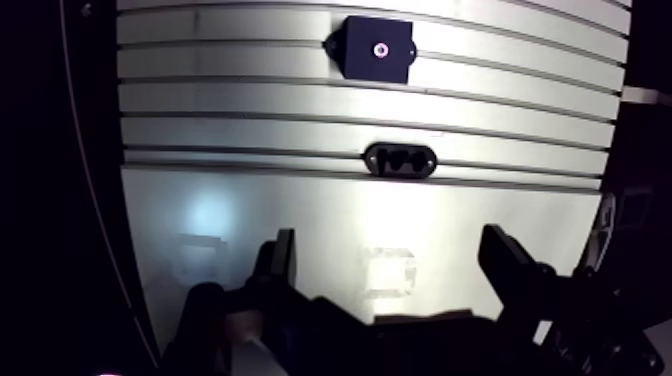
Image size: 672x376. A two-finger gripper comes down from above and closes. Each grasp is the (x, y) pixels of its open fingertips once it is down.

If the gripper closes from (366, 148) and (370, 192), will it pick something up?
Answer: No

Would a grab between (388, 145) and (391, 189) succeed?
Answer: Yes

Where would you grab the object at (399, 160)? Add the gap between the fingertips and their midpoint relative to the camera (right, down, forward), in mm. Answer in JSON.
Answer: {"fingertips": [[404, 185], [405, 151]], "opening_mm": 49, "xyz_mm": [115, -33, 523]}

